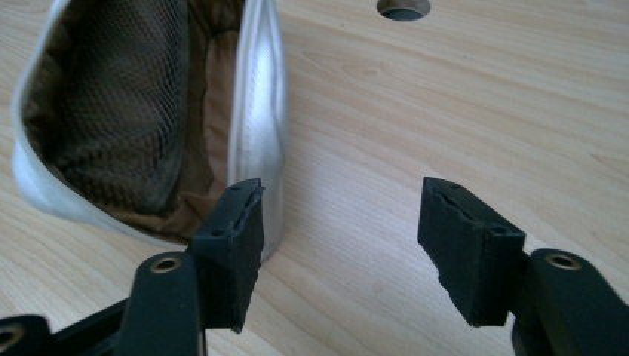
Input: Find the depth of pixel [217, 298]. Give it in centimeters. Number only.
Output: 6.9
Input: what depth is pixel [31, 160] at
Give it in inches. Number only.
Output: 4.3
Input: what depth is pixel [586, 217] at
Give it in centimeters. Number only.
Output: 18.2
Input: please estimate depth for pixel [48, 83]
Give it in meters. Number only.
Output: 0.126
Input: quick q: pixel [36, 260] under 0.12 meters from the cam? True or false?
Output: False
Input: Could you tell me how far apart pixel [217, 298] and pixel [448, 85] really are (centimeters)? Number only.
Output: 23.3
